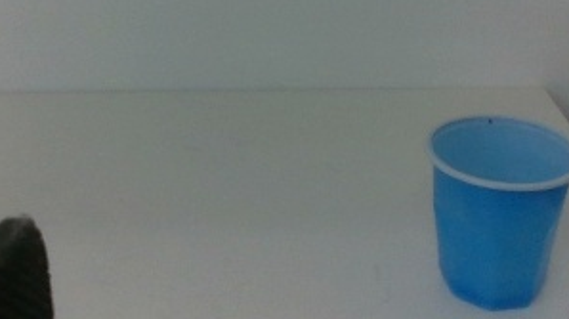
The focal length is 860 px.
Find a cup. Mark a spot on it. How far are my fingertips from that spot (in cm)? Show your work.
Where the fingertips would meet: pixel (309, 290), depth ≈ 11.9 cm
Cup: pixel (508, 165), depth ≈ 42.3 cm
Ahead = object depth - fingertip depth = 42.3 - 11.9 = 30.4 cm
Right of the fingertips ≈ 11.6 cm
Down from the fingertips ≈ 2.0 cm
Distance = √(ahead² + right² + down²) = √(30.4² + 11.6² + 2.0²) = 32.6 cm
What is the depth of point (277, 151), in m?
0.580
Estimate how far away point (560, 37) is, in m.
0.649
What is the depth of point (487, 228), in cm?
39.8
